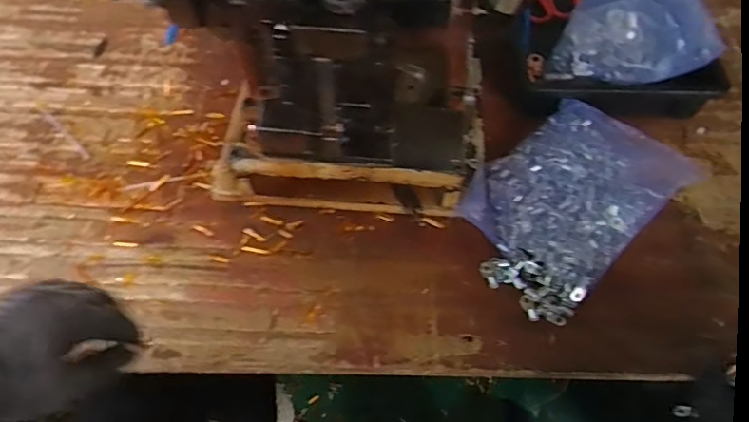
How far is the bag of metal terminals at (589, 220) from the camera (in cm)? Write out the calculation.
Edges: (635, 128), (489, 286)
Physical size ≈ 23.5 cm
Size in pixels = √((635 − 489)² + (286 − 128)²) = 215 px
Focal length ≈ 540 px
Distance = focal length × physical size ÷ size in pixels = 540 × 23.5 ÷ 215 = 59.0 cm
